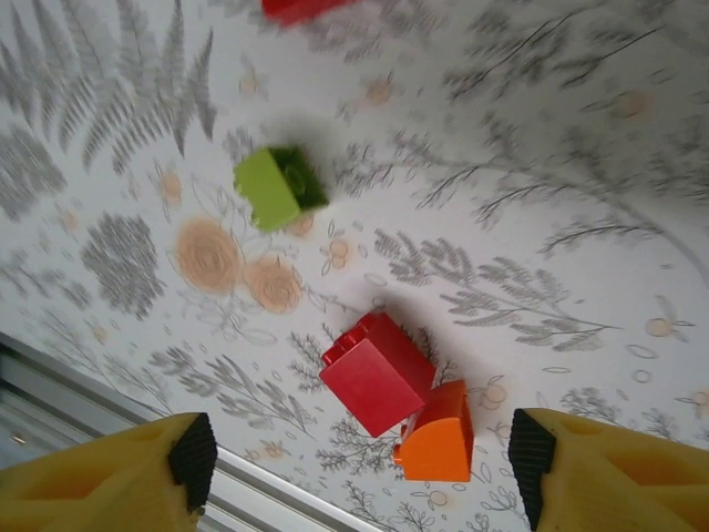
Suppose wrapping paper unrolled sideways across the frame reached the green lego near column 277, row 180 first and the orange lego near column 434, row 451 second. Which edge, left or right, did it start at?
left

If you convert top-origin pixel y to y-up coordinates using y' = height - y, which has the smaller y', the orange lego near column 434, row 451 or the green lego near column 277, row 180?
the orange lego

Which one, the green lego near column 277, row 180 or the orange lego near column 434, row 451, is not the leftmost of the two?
the orange lego

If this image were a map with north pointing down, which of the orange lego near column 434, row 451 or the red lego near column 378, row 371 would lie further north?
the orange lego

